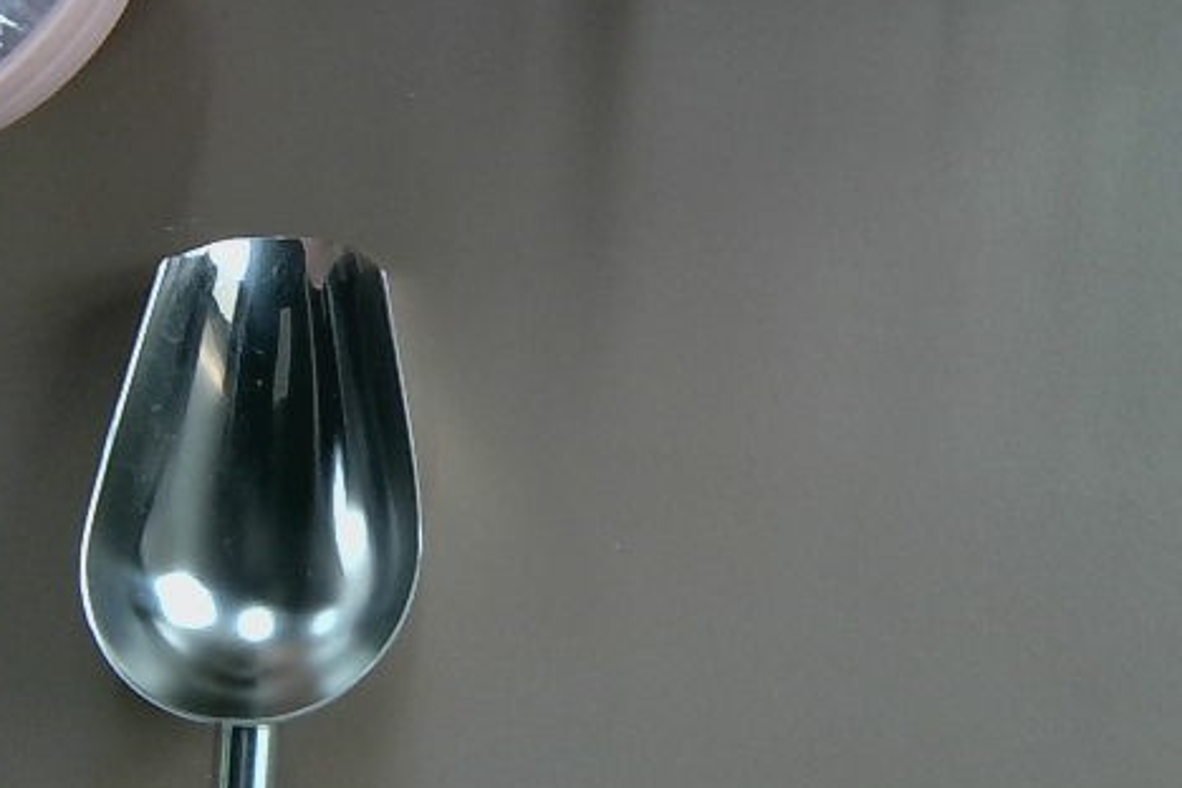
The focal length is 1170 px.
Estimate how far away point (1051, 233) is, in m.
0.386
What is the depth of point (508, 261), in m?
0.382
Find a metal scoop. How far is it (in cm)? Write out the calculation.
Pixel: (251, 544)
Edge pixels: (80, 554), (394, 632)
Size in pixels = √((394 - 80)² + (632 - 554)²) = 324 px
Real size ≈ 9.4 cm
Depth = focal length × real size / size in pixels = 1170 × 9.4 / 324 = 33.9 cm
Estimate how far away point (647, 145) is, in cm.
38.4
